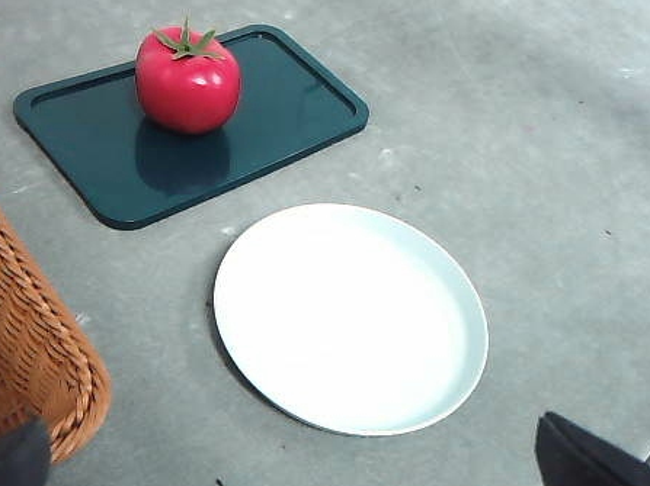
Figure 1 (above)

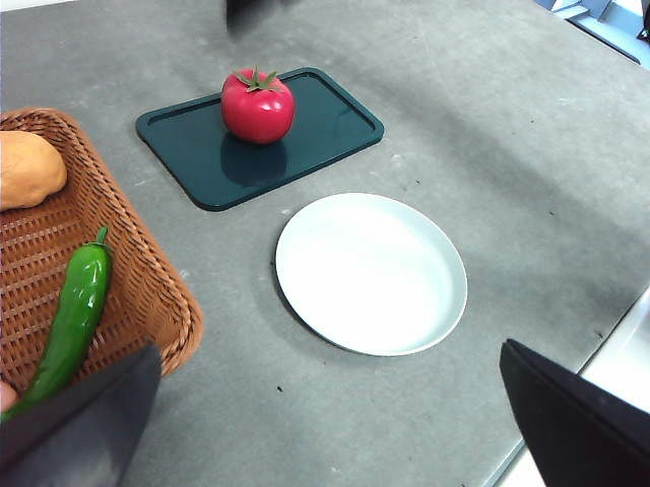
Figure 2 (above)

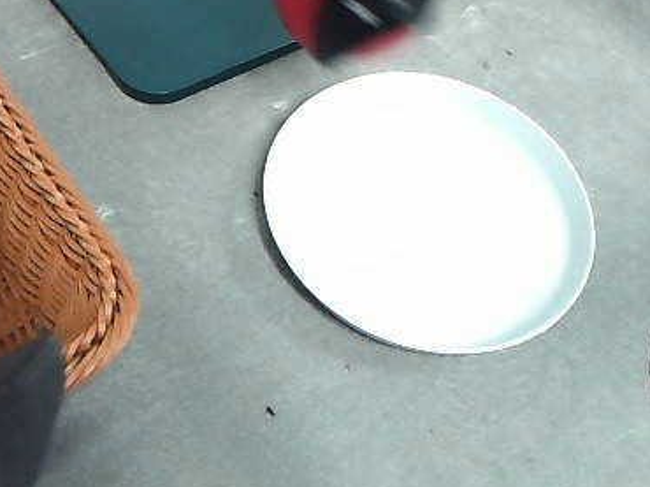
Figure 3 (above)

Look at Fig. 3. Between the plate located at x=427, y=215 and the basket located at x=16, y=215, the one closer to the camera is the basket.
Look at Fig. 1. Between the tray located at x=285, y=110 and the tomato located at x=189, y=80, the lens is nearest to the tomato.
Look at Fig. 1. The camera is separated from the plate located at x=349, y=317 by 455 mm.
